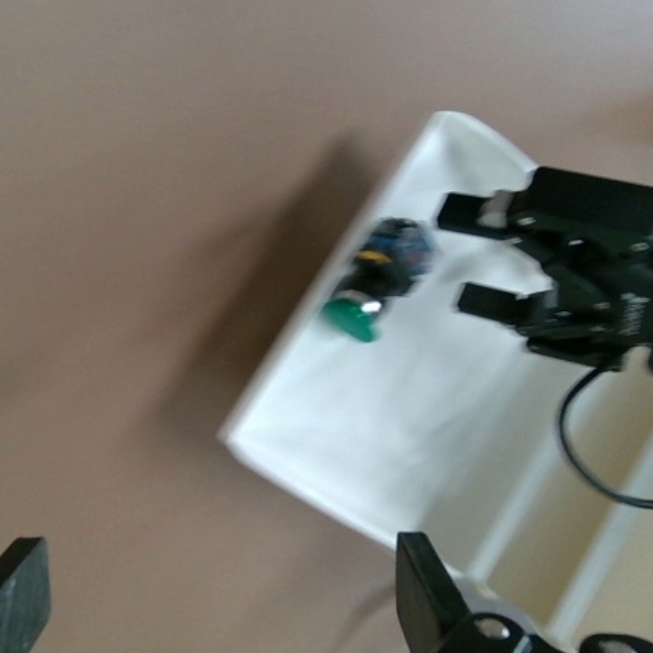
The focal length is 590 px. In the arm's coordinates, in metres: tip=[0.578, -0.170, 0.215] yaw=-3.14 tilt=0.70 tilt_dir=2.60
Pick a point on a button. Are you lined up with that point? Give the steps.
Button: pixel (378, 277)
Going straight down, the gripper lands at: (11, 308)
Offset right in the image ≈ 0.198 m
Offset up in the image ≈ -0.001 m
Image right, in the arm's axes = (cos(yaw), sin(yaw)) = (cos(-3.14), sin(-3.14)) = (-1.000, -0.002)
Image up, in the arm's axes = (-sin(yaw), cos(yaw)) = (0.002, -1.000)
Move = offset right * image right + offset up * image up = 0.198 * (-1.000, -0.002) + (-0.001) * (0.002, -1.000) = (-0.198, 0.001) m
Goal = tip + move = (0.578, -0.170) + (-0.198, 0.001) = (0.380, -0.169) m
Length of the move = sqrt((-0.198)^2 + 0.001^2) = 0.198 m
Lined up (within 0.02 m)? 0.198 >= 0.02, so no
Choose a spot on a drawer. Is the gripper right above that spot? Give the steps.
Drawer: pixel (409, 425)
Going straight down, the gripper lands at: (11, 308)
Offset right in the image ≈ 0.264 m
Offset up in the image ≈ -0.148 m
Image right, in the arm's axes = (cos(yaw), sin(yaw)) = (cos(-3.14), sin(-3.14)) = (-1.000, -0.002)
Image up, in the arm's axes = (-sin(yaw), cos(yaw)) = (0.002, -1.000)
Move = offset right * image right + offset up * image up = 0.264 * (-1.000, -0.002) + (-0.148) * (0.002, -1.000) = (-0.264, 0.147) m
Goal = tip + move = (0.578, -0.170) + (-0.264, 0.147) = (0.314, -0.023) m
Length of the move = sqrt((-0.264)^2 + 0.147^2) = 0.302 m
Lined up (within 0.02 m)? 0.302 >= 0.02, so no
